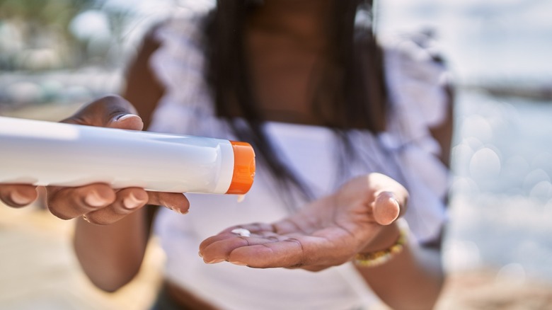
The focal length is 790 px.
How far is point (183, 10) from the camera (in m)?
1.090
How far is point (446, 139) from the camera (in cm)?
103.3
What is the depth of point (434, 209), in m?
0.996
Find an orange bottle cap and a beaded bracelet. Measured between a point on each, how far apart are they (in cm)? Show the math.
Orange bottle cap: at (242, 168), depth ≈ 64.0 cm
Beaded bracelet: at (381, 253), depth ≈ 77.4 cm
Gap across the image ≈ 15.8 cm
Depth gap = 77.4 − 64.0 = 13.4 cm
Straight-line distance = √(gap across the image² + depth gap²) = √(15.8² + 13.4²) = 20.7 cm
